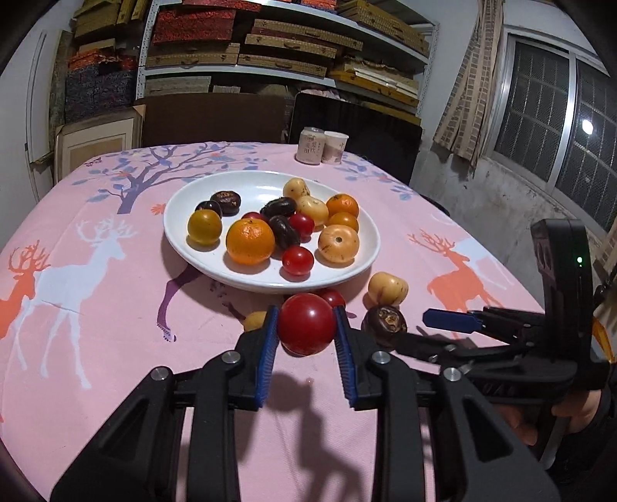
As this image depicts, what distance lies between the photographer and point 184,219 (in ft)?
0.828

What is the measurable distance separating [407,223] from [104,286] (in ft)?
1.493

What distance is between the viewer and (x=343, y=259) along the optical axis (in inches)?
9.66

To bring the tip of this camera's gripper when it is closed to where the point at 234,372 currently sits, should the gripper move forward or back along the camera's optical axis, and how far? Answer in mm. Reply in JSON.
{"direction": "back", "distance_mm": 59}

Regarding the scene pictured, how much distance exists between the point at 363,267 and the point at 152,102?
4.654ft

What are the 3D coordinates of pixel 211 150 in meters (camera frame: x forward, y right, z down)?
(0.534, -0.240, -0.266)

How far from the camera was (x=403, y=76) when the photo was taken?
132.5cm

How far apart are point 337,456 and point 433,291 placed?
22.5 cm

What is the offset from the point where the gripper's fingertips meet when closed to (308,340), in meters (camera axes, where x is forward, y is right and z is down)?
(-0.028, 0.002, 0.004)

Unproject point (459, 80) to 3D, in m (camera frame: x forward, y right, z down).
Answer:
(1.024, 1.059, -1.186)

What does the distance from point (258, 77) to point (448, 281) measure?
4.778 ft

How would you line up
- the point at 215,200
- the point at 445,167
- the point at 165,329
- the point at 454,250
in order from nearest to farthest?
the point at 165,329 → the point at 215,200 → the point at 454,250 → the point at 445,167

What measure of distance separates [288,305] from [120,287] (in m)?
0.181

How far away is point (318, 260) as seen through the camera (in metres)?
0.260

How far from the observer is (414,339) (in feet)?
0.495

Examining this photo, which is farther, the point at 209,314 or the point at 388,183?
the point at 388,183

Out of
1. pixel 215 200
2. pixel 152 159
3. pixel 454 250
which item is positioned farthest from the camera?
pixel 152 159

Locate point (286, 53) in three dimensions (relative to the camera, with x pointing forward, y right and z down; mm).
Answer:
(1011, -109, -1167)

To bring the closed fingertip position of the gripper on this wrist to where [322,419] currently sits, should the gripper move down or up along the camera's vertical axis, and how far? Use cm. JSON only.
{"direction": "down", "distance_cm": 7.7}

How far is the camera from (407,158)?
1569 millimetres

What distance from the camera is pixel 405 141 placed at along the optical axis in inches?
58.31

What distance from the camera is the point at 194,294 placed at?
19.7cm

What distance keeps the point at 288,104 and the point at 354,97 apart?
498mm

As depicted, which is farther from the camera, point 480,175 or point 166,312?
point 480,175

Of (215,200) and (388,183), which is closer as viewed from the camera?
(215,200)

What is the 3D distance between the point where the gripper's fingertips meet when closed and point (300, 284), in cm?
5.2

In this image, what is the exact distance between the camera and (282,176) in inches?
14.72
